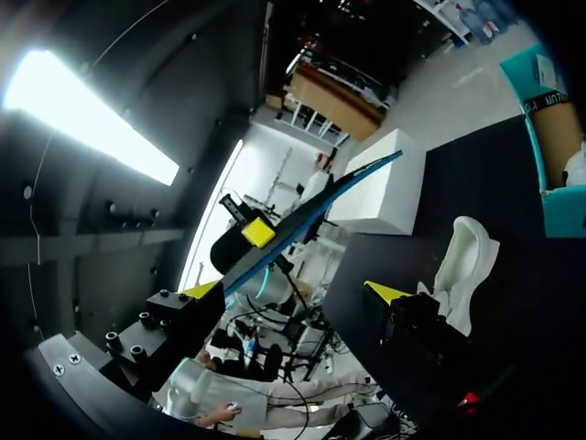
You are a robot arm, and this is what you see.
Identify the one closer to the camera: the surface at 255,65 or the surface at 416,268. surface at 416,268
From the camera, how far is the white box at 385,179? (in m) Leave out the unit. 0.5
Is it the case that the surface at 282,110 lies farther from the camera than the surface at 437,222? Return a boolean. True
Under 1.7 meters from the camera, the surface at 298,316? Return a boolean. False
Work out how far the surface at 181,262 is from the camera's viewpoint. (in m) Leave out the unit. 4.6
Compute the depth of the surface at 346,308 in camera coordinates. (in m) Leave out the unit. 0.6
